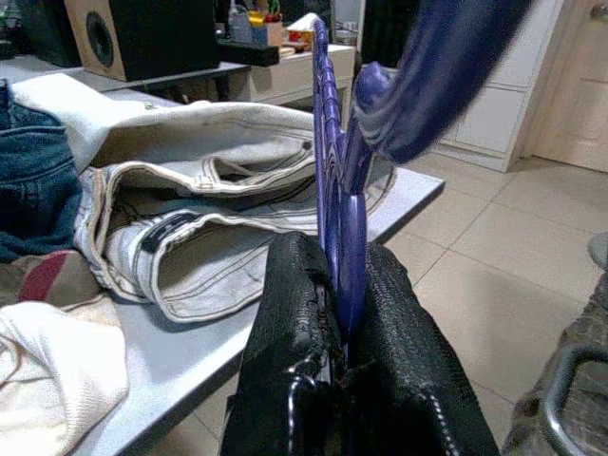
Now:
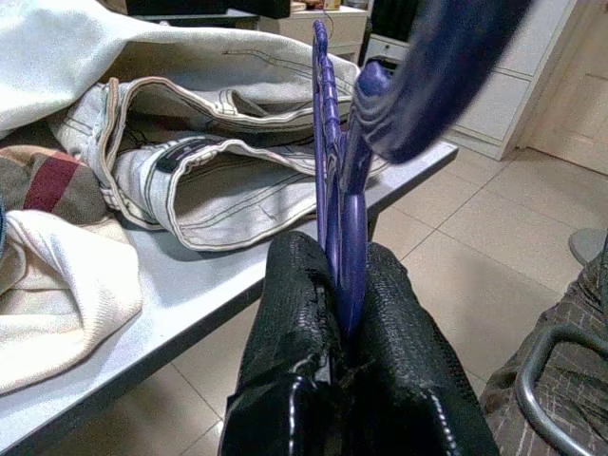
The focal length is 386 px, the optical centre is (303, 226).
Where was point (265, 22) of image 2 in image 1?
[256, 71]
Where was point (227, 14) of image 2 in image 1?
[219, 68]
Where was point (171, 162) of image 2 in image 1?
[153, 243]
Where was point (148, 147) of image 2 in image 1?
[137, 223]
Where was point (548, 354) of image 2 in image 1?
[571, 376]
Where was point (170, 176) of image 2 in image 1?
[152, 256]
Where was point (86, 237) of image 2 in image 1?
[73, 325]
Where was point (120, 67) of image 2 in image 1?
[106, 150]
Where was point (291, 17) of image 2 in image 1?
[280, 63]
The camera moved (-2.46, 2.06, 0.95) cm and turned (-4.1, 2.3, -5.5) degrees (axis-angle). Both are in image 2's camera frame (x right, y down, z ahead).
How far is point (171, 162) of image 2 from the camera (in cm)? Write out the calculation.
Same point in image 1: (153, 243)
Lens distortion: small
With the camera's turn undone = (153, 243) rotated by (4.1, -2.3, 5.5) degrees = (135, 200)
Parallax in y = 200 - 162 = 38 px
Pixels from centre = 200 - 226 = -26 px
Depth = (focal length * move down - pixels from centre * move ahead) / parallax = (386 * 2.06 - (-26) * 0.95) / 38 = (795.16 - (-24.7)) / 38 = 819.86 / 38 = 21.6 cm
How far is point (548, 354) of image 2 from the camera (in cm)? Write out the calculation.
Same point in image 1: (571, 376)
Lens distortion: small
With the camera's turn undone = (571, 376) rotated by (4.1, -2.3, 5.5) degrees = (529, 364)
Parallax in x = 529 - 548 = -19 px
Pixels from centre = 529 - 303 = 226 px
Depth = (focal length * move right - pixels from centre * move ahead) / parallax = (386 * (-2.46) - 226 * 0.95) / (-19) = (-949.56 - 214.7) / (-19) = -1164.26 / (-19) = 61.3 cm
